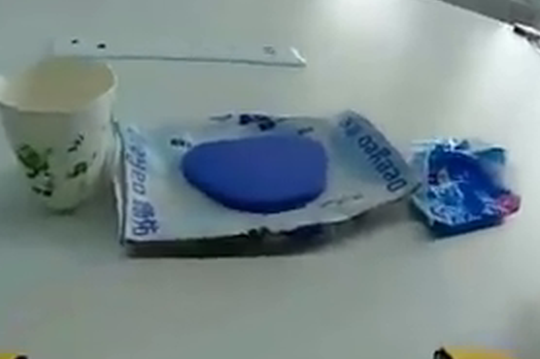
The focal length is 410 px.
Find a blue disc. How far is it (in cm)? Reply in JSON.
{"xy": [267, 173], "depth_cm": 28.5}
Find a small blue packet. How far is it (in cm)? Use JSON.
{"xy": [461, 200], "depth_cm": 30.8}
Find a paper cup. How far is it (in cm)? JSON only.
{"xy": [55, 125], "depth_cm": 19.8}
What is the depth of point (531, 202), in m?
0.344
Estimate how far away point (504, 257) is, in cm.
27.9
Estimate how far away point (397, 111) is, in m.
0.427
